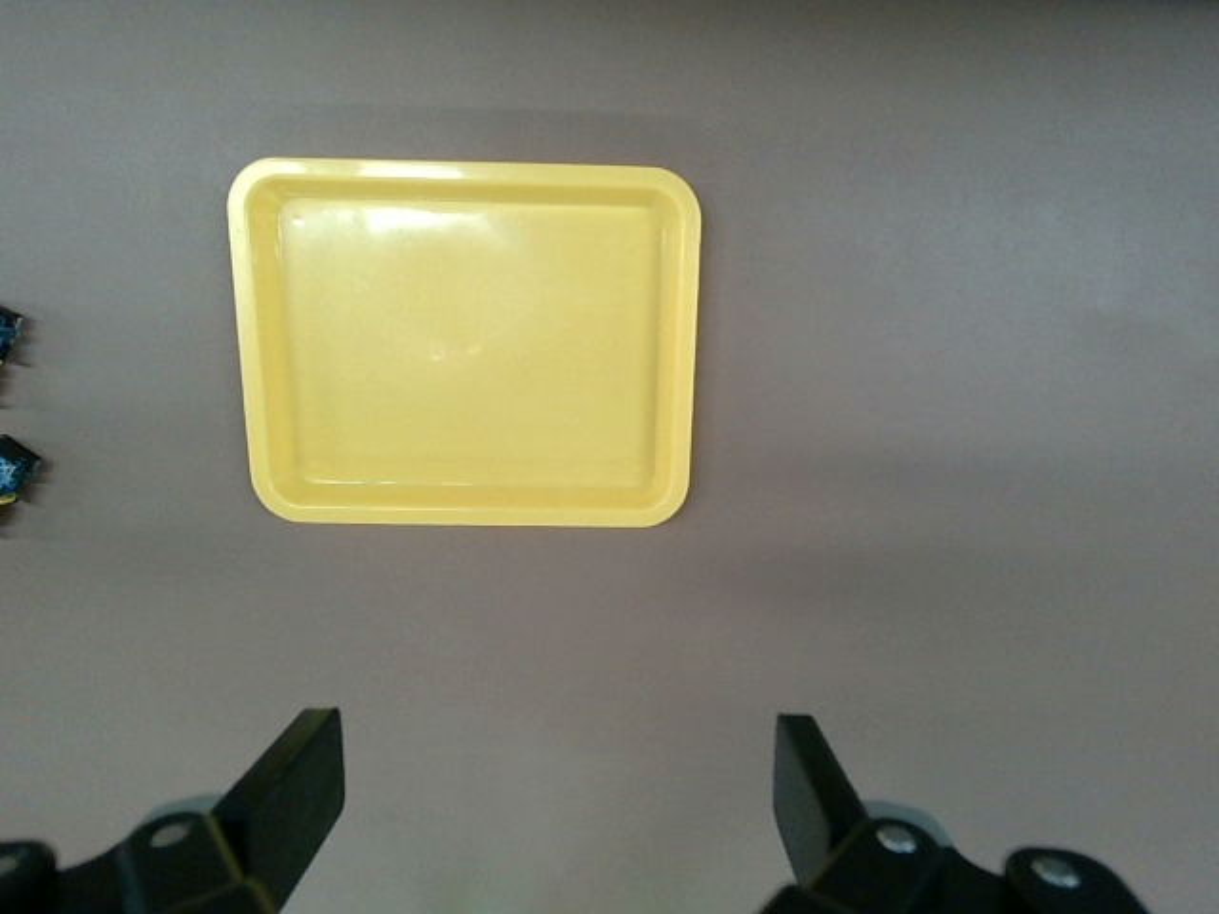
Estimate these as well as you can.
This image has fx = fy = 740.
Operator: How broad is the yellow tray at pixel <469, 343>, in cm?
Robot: Around 33.7 centimetres, I'd say.
